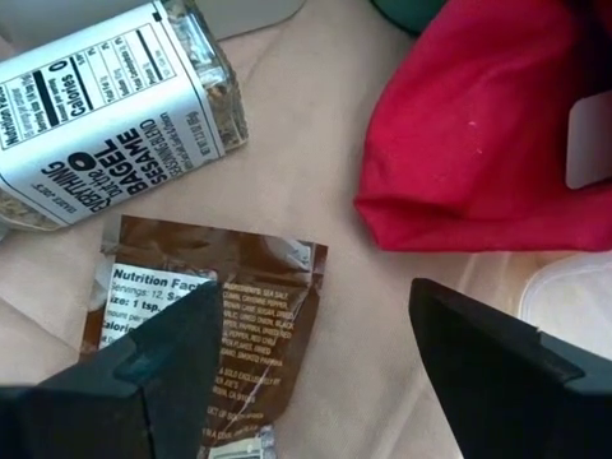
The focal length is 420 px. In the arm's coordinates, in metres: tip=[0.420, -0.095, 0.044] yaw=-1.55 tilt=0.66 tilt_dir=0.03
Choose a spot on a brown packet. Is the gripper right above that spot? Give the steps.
Brown packet: pixel (256, 334)
Spot straight below the gripper: (309, 311)
Offset right in the image ≈ -0.017 m
Offset up in the image ≈ -0.008 m
Image right, in the arm's axes = (cos(yaw), sin(yaw)) = (cos(-1.55), sin(-1.55)) = (0.021, -1.000)
Image up, in the arm's axes = (-sin(yaw), cos(yaw)) = (1.000, 0.021)
Move = offset right × image right + offset up × image up = -0.017 × (0.021, -1.000) + (-0.008) × (1.000, 0.021) = (-0.008, 0.017) m
Goal = tip + move = (0.420, -0.095) + (-0.008, 0.017) = (0.412, -0.078) m
Distance to move = √((-0.008)² + 0.017²) = 0.019 m
Lined up (within 0.02 m)? 0.019 < 0.02, so yes
